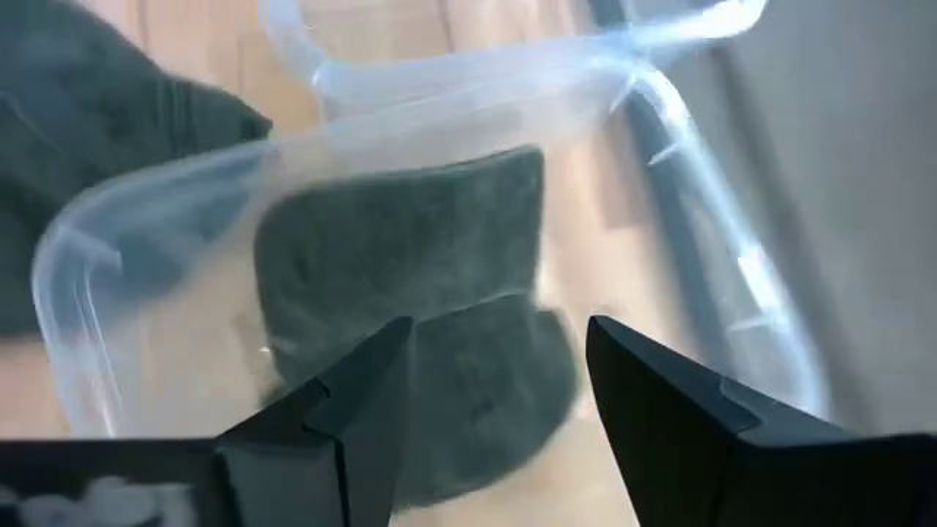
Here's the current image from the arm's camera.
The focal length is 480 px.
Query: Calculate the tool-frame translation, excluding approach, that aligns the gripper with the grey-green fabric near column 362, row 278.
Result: Left 0.056 meters, down 0.025 meters.
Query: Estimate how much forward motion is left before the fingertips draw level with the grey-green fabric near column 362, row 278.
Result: About 0.100 meters.
